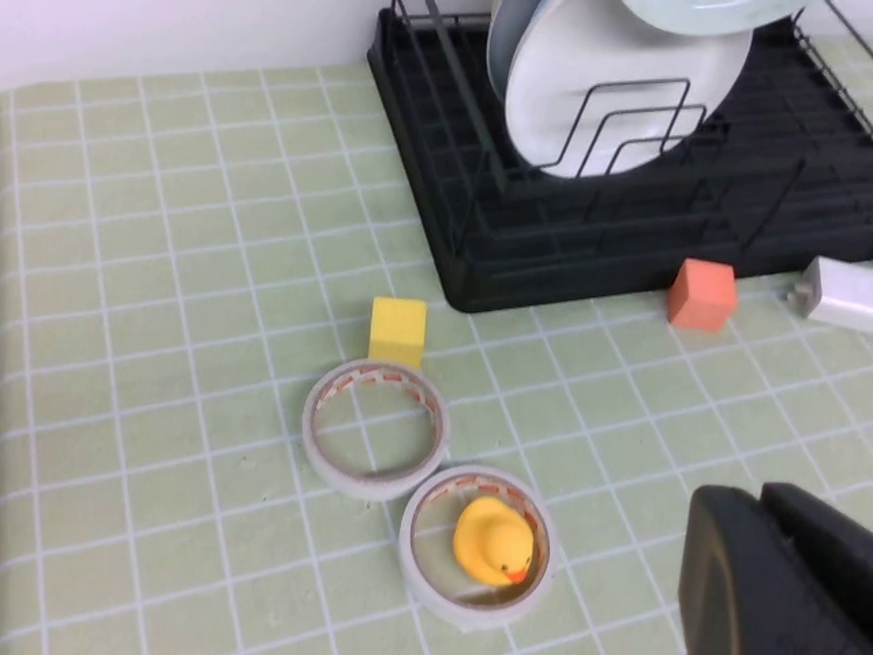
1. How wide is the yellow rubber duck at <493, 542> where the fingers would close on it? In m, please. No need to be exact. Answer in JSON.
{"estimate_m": 0.05}
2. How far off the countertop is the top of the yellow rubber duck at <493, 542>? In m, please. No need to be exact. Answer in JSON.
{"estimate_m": 0.04}
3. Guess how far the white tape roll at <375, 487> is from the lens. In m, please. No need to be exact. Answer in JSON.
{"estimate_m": 0.50}
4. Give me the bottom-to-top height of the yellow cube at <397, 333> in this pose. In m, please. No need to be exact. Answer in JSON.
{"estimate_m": 0.04}
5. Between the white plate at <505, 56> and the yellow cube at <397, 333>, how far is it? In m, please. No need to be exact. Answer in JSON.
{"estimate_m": 0.22}
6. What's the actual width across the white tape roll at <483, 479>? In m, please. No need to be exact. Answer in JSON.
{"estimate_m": 0.09}
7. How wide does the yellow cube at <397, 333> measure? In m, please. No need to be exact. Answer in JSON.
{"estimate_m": 0.04}
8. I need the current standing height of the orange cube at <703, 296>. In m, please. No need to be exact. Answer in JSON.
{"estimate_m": 0.04}
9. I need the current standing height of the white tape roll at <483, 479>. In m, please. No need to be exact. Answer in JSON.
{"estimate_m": 0.02}
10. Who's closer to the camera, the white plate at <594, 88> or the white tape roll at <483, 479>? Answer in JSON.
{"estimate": "white tape roll"}
